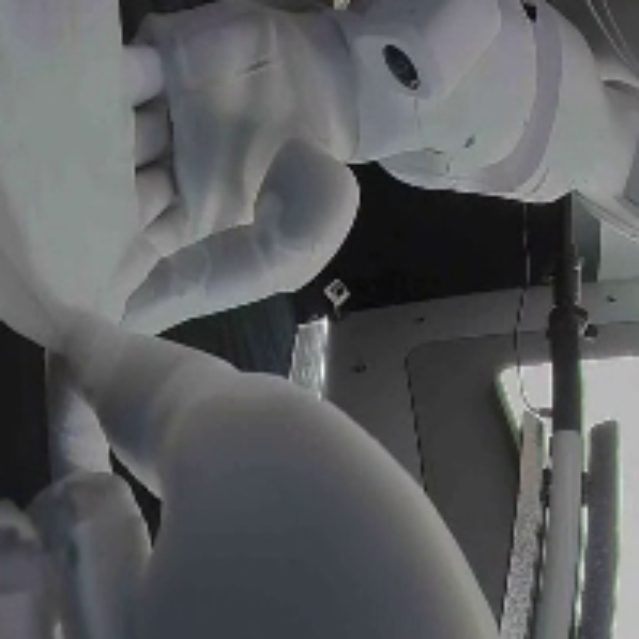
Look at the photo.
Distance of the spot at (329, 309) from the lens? roughly 329.9cm
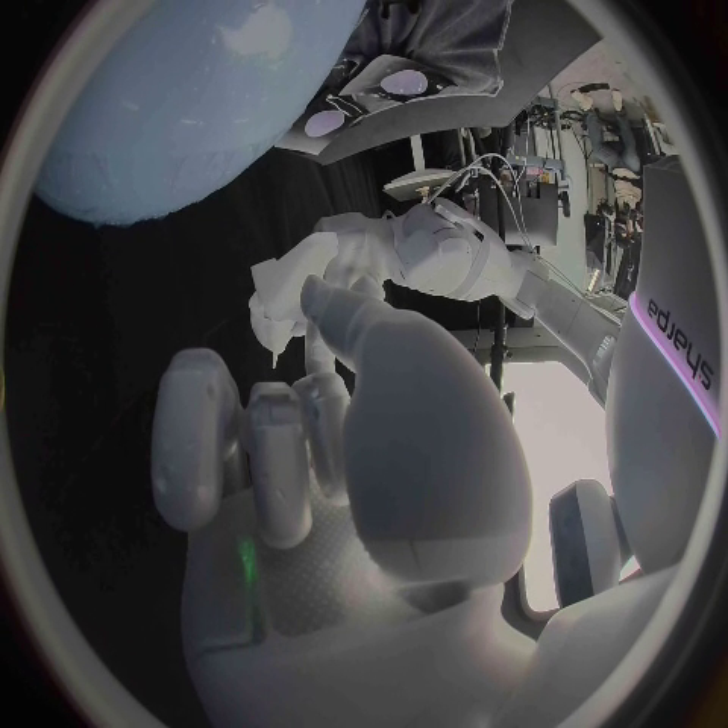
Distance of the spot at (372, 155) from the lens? roughly 211.8cm
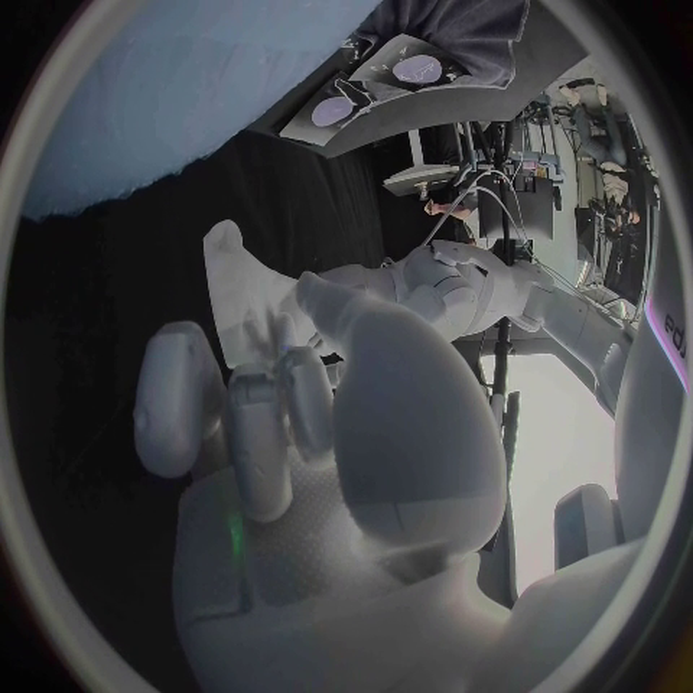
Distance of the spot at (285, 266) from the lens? roughly 82.5cm
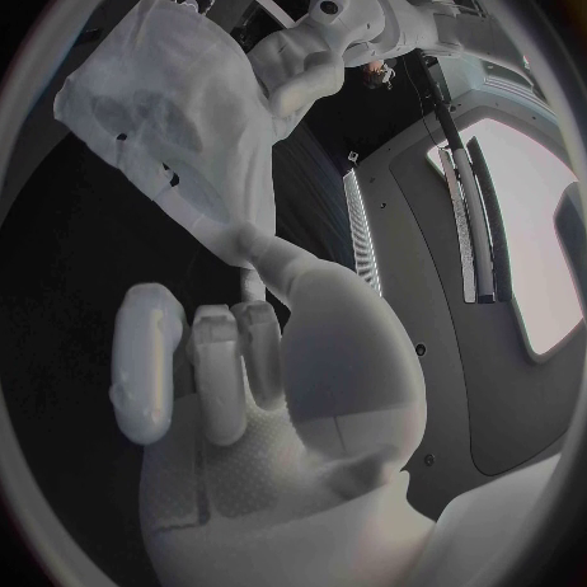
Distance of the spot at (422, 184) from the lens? roughly 146.8cm
